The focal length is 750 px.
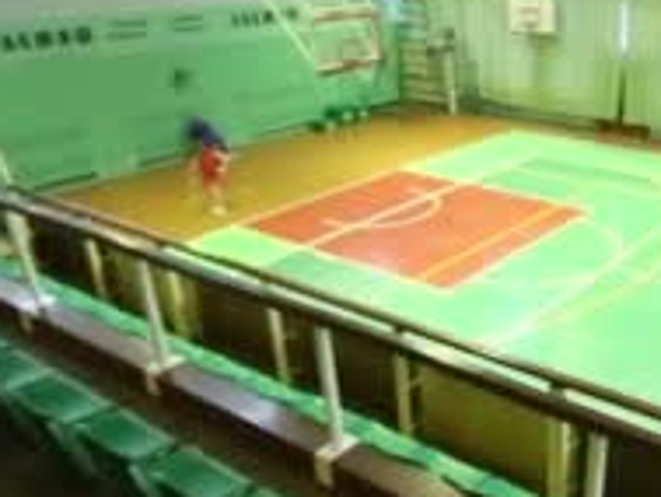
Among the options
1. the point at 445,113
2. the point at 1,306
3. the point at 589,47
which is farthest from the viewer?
the point at 445,113

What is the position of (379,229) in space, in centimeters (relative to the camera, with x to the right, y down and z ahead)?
(89, -28, 1193)

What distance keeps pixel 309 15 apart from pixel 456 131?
4022 mm

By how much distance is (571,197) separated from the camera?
483 inches

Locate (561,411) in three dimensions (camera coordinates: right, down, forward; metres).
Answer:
(0.80, 0.57, 2.50)

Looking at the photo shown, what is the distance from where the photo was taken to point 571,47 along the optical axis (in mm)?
16484

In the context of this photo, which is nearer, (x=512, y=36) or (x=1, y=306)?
(x=1, y=306)

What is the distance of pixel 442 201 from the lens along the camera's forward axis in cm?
1279

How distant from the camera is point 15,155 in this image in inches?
607

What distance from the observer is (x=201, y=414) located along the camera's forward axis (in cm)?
459

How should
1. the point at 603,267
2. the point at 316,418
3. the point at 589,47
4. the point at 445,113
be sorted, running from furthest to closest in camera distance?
the point at 445,113 > the point at 589,47 > the point at 603,267 > the point at 316,418

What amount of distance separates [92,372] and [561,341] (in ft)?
15.0

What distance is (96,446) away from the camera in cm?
384

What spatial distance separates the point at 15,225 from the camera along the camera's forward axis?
563 centimetres

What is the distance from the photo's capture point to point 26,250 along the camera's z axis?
5.75 m

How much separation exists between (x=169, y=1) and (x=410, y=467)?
1449 centimetres

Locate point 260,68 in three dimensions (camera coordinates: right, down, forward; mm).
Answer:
(-1084, -3784, 17963)

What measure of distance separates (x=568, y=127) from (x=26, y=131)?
33.6ft

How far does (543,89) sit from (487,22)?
216 centimetres

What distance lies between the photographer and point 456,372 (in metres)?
2.97

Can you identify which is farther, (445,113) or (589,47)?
(445,113)

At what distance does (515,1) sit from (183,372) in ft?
48.2

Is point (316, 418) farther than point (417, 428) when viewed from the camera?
No
